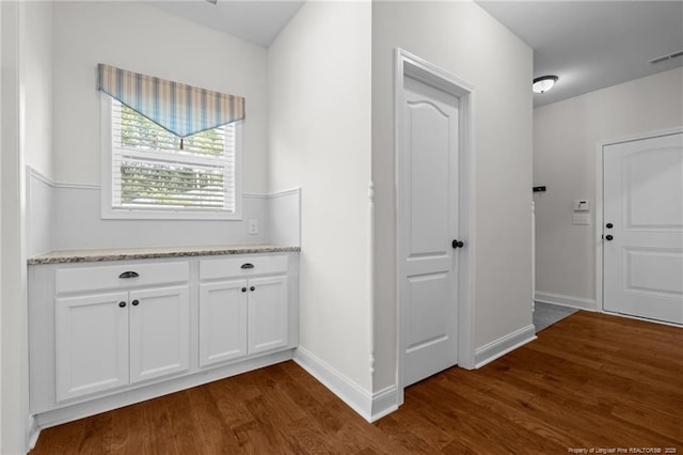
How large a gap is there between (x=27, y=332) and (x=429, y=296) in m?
2.25

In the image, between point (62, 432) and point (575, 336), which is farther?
point (575, 336)

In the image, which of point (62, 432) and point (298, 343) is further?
point (298, 343)

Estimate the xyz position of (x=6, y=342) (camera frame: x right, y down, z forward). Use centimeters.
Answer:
(-147, 50, 138)

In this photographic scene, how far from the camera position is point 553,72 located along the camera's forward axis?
3.35m

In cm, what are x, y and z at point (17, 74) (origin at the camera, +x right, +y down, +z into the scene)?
(-142, -67, 137)

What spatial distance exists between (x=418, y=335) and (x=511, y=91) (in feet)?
7.17

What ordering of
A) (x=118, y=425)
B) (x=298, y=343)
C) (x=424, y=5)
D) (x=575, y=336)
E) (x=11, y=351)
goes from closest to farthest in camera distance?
(x=11, y=351), (x=118, y=425), (x=424, y=5), (x=298, y=343), (x=575, y=336)

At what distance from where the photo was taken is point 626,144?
3.53 metres

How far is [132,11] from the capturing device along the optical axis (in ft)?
7.70

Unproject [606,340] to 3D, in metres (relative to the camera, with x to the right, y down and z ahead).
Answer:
(2.44, 1.04, 2.88)

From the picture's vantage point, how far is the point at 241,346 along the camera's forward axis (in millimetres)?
2221

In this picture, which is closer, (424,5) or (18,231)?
(18,231)

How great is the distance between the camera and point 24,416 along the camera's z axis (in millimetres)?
1426

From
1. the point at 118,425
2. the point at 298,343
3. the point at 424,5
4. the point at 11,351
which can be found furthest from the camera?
the point at 298,343

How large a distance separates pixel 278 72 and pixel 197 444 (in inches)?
108

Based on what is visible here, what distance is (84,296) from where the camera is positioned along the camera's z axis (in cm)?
172

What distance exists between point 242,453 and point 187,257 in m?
1.16

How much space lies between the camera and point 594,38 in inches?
108

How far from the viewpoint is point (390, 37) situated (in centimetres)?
180

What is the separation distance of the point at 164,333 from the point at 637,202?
4.73 metres

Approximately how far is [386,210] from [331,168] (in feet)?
1.69

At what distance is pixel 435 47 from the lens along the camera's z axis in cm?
206
